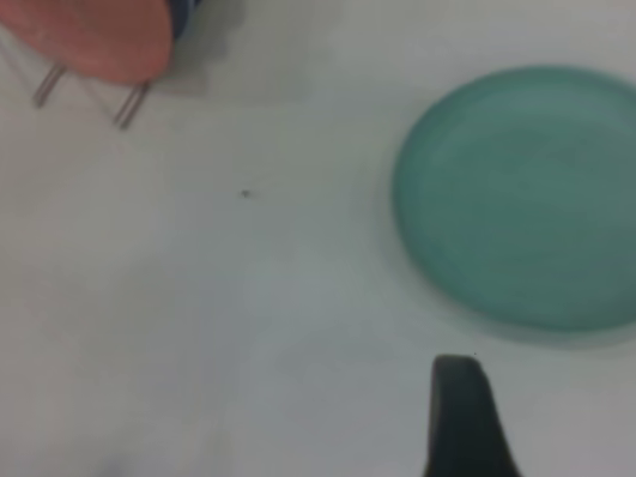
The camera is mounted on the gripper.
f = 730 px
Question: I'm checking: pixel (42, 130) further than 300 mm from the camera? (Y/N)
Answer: Y.

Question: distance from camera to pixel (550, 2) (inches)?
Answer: 22.4 in.

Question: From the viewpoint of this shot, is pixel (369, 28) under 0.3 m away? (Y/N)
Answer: N.

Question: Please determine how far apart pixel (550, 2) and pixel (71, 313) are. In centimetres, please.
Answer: 42.9 cm.

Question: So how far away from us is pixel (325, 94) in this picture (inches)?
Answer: 22.3 in.

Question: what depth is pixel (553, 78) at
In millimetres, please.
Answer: 517 mm.

